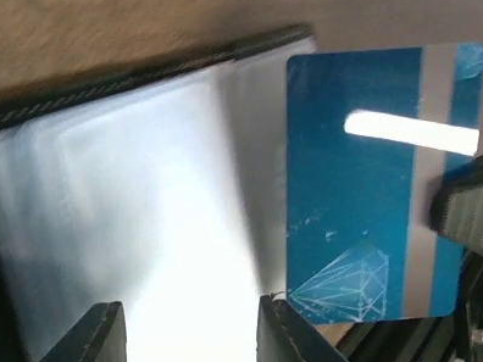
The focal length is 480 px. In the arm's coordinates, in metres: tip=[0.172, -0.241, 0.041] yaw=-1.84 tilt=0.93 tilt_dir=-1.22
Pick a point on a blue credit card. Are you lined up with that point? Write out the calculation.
Blue credit card: at (383, 121)
Going straight down, the gripper lands at: (122, 309)
Offset right in the picture ≈ 0.061 m
Offset up in the picture ≈ 0.046 m
Picture right, in the arm's axes = (cos(yaw), sin(yaw)) = (cos(-1.84), sin(-1.84)) = (-0.266, -0.964)
Picture up, in the arm's axes = (-sin(yaw), cos(yaw)) = (0.964, -0.266)
Move = offset right × picture right + offset up × picture up = 0.061 × (-0.266, -0.964) + 0.046 × (0.964, -0.266) = (0.028, -0.071) m
Target = tip + move = (0.172, -0.241) + (0.028, -0.071) = (0.200, -0.312) m
Distance to move = √(0.028² + (-0.071)²) = 0.076 m
Lined up (within 0.02 m)? 0.076 ≥ 0.02, so no
